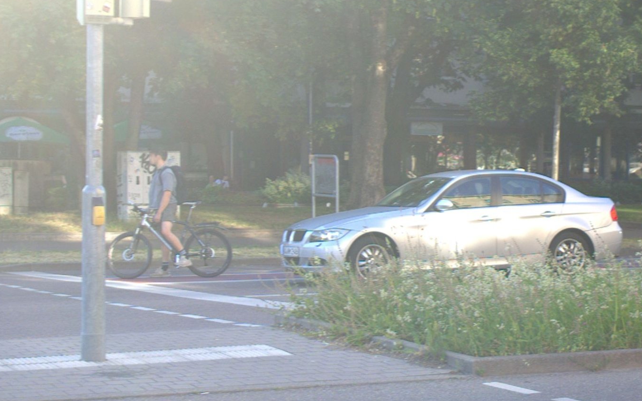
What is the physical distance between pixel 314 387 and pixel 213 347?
200cm

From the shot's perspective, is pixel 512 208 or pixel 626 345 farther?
pixel 512 208

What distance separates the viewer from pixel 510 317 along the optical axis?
11.2m

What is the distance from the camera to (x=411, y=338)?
38.6ft

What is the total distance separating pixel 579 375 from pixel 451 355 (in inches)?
33.4

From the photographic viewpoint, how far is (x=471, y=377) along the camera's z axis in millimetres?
10559

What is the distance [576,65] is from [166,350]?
734 inches

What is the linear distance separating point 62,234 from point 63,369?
2089 cm

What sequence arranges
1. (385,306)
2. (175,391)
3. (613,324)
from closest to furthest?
1. (175,391)
2. (613,324)
3. (385,306)

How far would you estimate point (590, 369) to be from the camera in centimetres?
1073

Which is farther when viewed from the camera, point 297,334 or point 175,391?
point 297,334

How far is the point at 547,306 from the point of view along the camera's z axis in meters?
11.2

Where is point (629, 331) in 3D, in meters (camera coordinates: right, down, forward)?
(2.17, 0.92, 11.42)

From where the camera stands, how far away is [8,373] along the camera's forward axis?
10.5 metres

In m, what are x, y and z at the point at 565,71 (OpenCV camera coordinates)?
(4.65, -2.44, 30.79)

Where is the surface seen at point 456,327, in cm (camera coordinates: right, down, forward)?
(95, 89, 1142)

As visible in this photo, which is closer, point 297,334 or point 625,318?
point 625,318

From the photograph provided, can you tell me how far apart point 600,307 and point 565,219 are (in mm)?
8821

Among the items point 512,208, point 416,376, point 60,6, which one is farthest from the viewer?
point 60,6

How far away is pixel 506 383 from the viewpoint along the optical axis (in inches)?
410

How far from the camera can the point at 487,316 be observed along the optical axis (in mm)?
11055

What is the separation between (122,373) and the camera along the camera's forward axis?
10616 millimetres

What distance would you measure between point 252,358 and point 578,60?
1883cm
